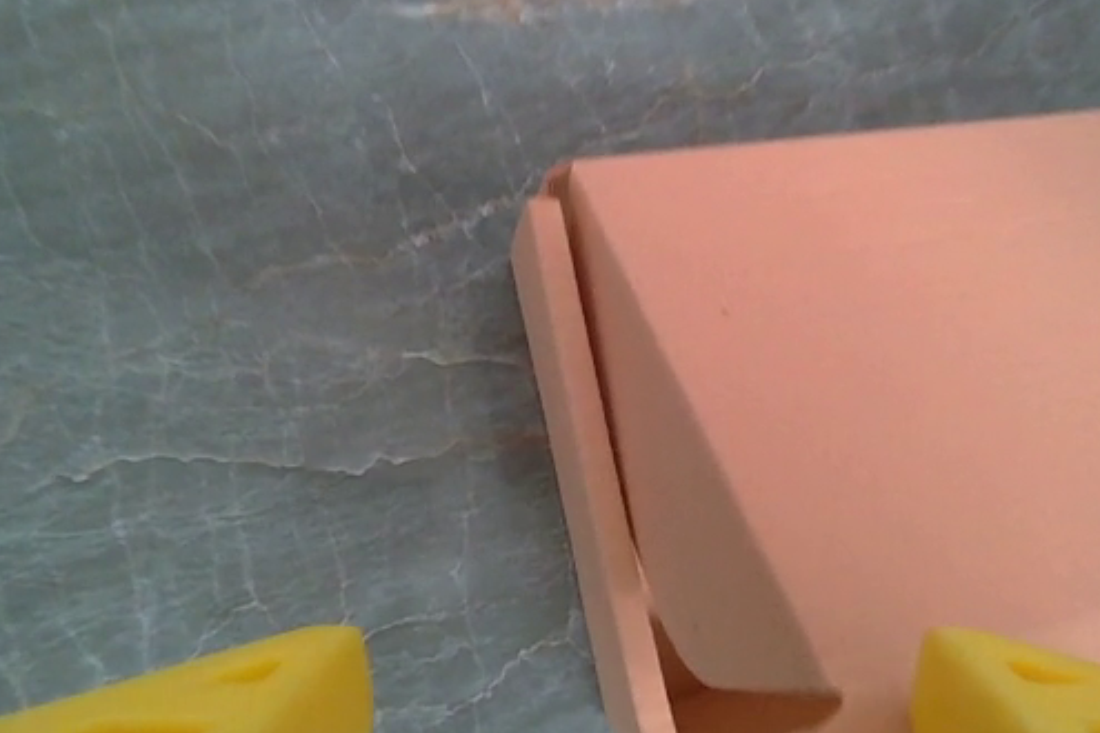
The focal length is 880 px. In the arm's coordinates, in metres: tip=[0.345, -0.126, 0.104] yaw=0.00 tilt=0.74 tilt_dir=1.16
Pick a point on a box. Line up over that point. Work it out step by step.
Box: pixel (930, 387)
Going straight down, the gripper lands at: (493, 607)
Error right in the image ≈ 0.050 m
Error up in the image ≈ 0.035 m
Image right, in the arm's axes = (cos(yaw), sin(yaw)) = (cos(0.00), sin(0.00)) = (1.000, 0.000)
Image up, in the arm's axes = (-sin(yaw), cos(yaw)) = (0.000, 1.000)
Move = error right × image right + error up × image up = 0.050 × (1.000, 0.000) + 0.035 × (0.000, 1.000) = (0.050, 0.035) m
Target = tip + move = (0.345, -0.126) + (0.050, 0.035) = (0.395, -0.091) m
Length of the move = √(0.050² + 0.035²) = 0.061 m
Lined up already (within 0.02 m)? 0.061 ≥ 0.02, so no
